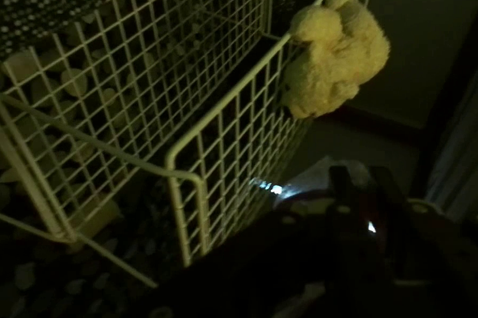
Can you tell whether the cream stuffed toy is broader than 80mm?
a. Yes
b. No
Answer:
a
